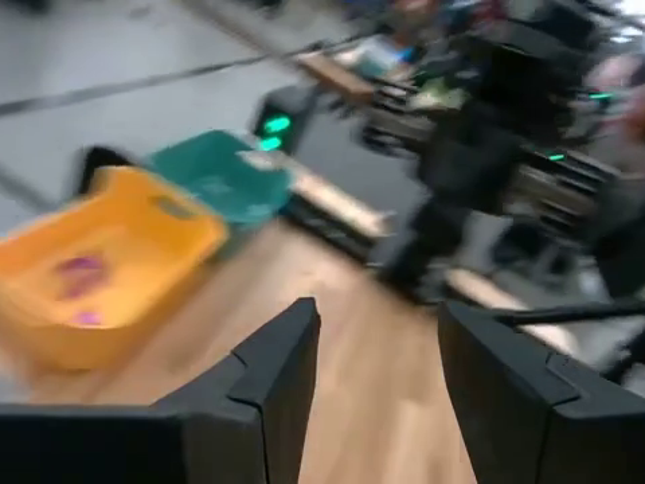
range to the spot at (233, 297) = 51.7 centimeters.
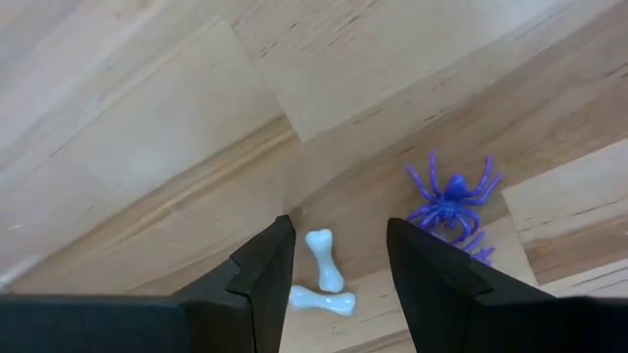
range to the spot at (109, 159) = 10.7 centimeters.
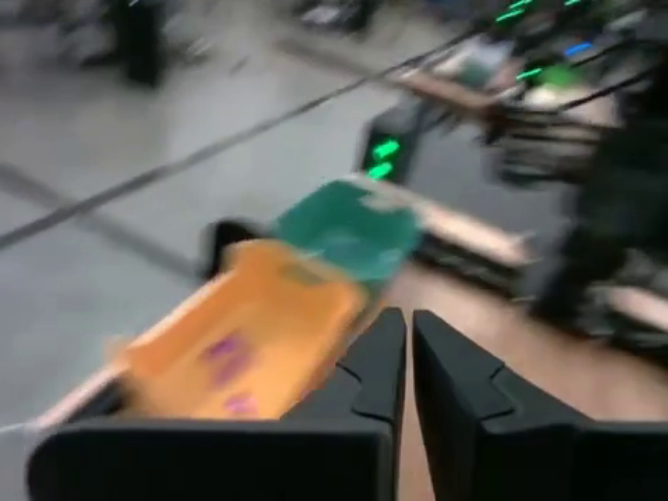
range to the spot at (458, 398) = 6.7 centimeters.
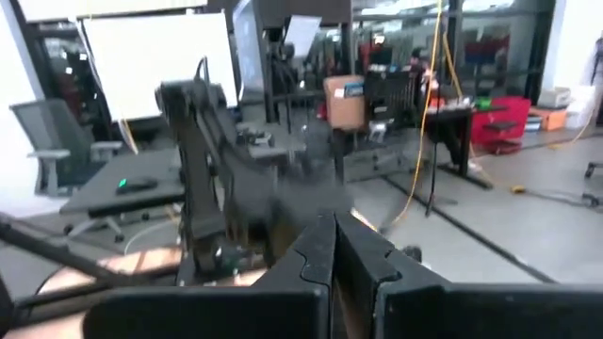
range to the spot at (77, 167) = 238.9 centimeters.
